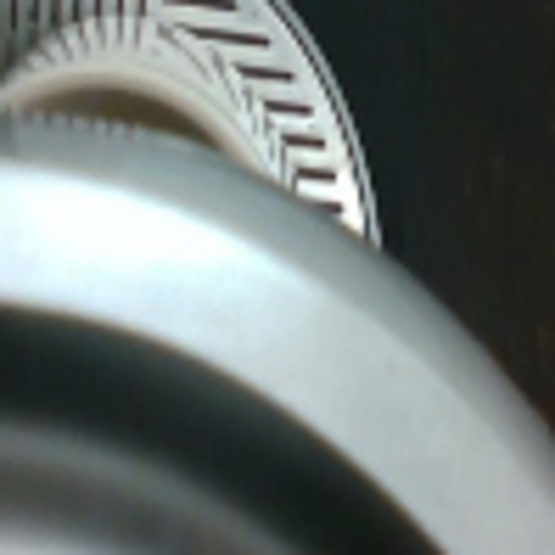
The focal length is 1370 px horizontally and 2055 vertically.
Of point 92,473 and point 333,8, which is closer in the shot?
point 92,473

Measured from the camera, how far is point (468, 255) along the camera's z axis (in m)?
0.404

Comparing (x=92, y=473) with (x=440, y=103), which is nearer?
(x=92, y=473)

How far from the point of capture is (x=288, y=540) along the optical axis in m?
0.095

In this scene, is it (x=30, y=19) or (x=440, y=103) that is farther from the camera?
(x=440, y=103)

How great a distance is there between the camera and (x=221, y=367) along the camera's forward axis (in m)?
0.097

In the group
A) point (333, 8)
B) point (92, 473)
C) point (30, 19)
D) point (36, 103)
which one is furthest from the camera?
point (333, 8)

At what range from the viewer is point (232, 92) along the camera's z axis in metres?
0.357

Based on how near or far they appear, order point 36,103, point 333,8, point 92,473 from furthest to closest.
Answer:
point 333,8 → point 36,103 → point 92,473

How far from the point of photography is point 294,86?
0.369 metres

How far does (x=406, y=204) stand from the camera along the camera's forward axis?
0.401 meters

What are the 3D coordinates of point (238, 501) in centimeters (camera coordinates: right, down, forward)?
(-0.3, 1.0, 9.6)

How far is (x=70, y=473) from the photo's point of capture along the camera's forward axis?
0.093 meters

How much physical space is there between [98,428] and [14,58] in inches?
11.06

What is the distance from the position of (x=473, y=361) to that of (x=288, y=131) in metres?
0.270

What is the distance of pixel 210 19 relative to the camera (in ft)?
1.202

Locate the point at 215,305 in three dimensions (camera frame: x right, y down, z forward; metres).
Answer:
(-0.004, 0.001, 0.096)

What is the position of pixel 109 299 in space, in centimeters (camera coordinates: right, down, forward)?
(-1.2, 0.1, 9.7)

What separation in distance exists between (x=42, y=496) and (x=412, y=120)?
1.031 ft

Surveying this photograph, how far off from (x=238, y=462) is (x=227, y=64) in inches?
10.62

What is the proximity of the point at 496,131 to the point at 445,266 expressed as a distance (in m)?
0.030

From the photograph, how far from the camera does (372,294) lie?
0.098 meters
